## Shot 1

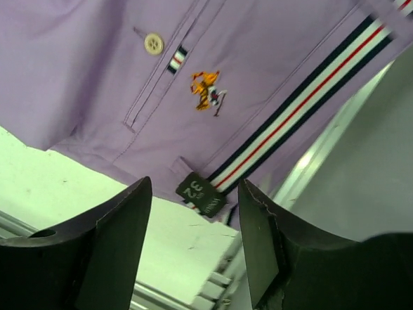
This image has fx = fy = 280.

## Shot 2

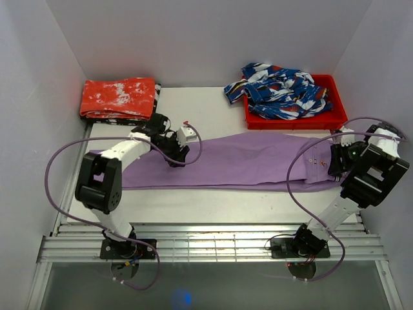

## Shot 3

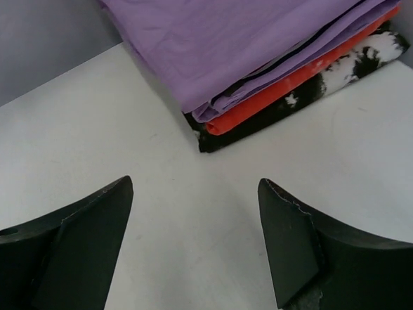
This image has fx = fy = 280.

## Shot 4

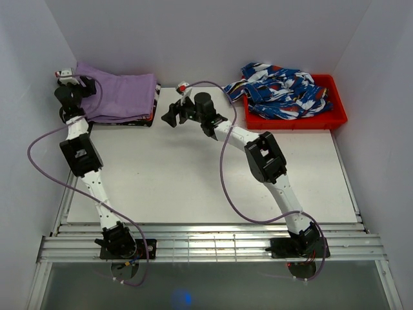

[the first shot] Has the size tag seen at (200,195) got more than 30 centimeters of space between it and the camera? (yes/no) no
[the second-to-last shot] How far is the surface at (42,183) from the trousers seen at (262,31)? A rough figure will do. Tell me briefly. Somewhere around 31 centimeters.
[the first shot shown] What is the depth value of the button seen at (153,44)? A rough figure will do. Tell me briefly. The camera is 20 centimeters from the button seen at (153,44).
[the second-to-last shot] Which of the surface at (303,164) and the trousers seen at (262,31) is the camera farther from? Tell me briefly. That's the surface at (303,164).
